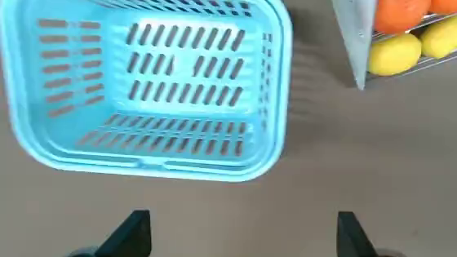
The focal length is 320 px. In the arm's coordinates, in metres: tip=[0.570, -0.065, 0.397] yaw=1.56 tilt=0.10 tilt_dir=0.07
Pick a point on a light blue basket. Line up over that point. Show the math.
Light blue basket: at (145, 74)
Spot straight below the gripper: (259, 96)
Gap right in the picture ≈ -0.192 m
Gap up in the picture ≈ 0.033 m
Picture right, in the arm's axes = (cos(yaw), sin(yaw)) = (cos(1.56), sin(1.56)) = (0.011, 1.000)
Picture up, in the arm's axes = (-sin(yaw), cos(yaw)) = (-1.000, 0.011)
Move = gap right · picture right + gap up · picture up = -0.192 · (0.011, 1.000) + 0.033 · (-1.000, 0.011) = (-0.035, -0.192) m
New position = tip + move = (0.570, -0.065) + (-0.035, -0.192) = (0.535, -0.257) m
Length of the move = √((-0.035)² + (-0.192)²) = 0.195 m
Lined up to begin with (within 0.02 m)? 0.195 ≥ 0.02, so no
